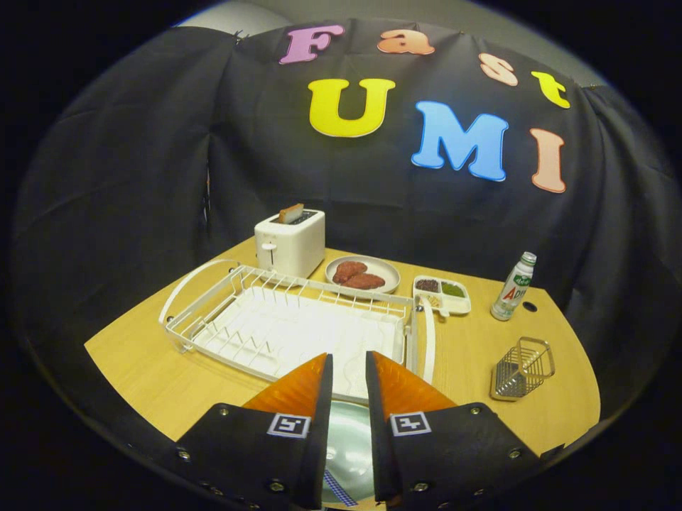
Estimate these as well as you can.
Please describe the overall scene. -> A light wooden table holds a white dish rack, a toaster with bread in it, a plate of reddish-brown food, a divided dish, a bottle and a small metal basket. A dark curtain behind the table bears colourful letters reading "Fast UMI". Two gripper fingers with orange parts and black-and-white markers extend into the foreground.
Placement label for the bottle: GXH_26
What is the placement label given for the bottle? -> The placement label given for the bottle is GXH_26.
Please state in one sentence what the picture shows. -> The picture shows a wide-angle view from a gripper over a wooden table that holds kitchen items, with colourful letters on a dark curtain behind it.
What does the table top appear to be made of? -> Light-coloured wood
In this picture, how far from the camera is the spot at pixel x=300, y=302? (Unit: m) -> 0.502 meters from the camera.
